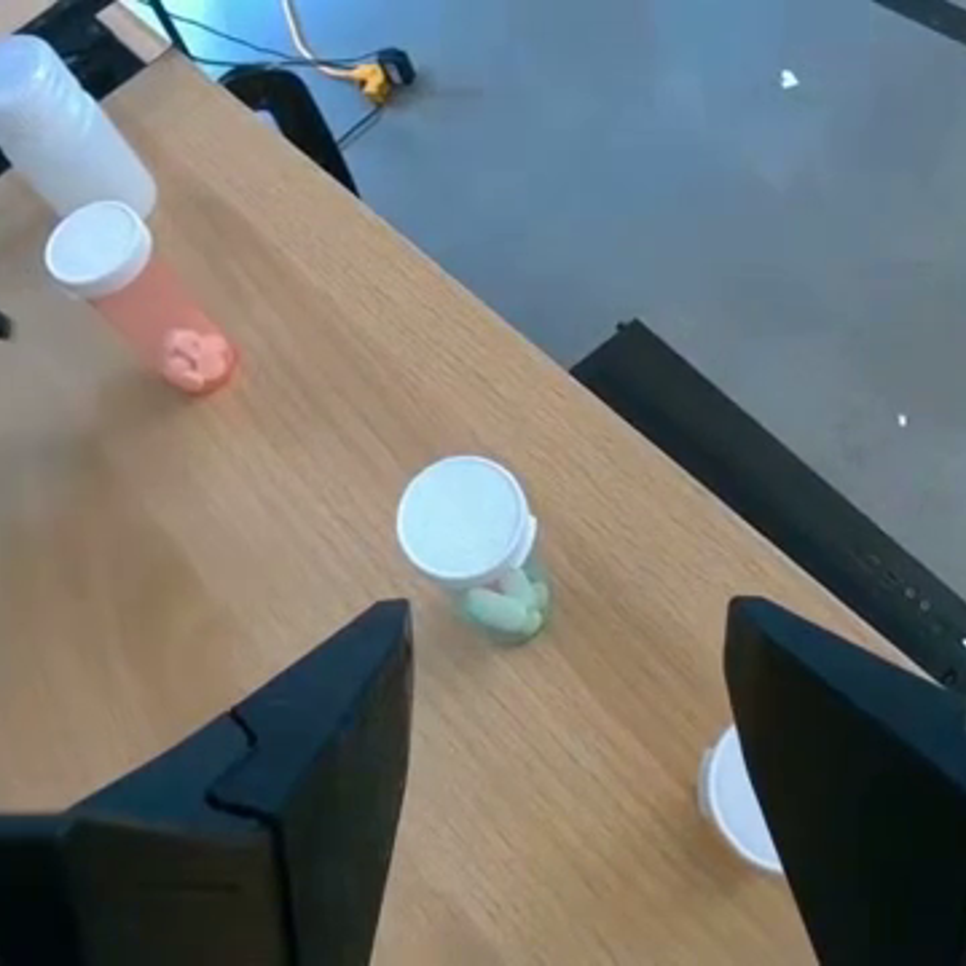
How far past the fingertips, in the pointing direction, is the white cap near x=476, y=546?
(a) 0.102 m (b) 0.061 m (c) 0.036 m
(b) 0.061 m
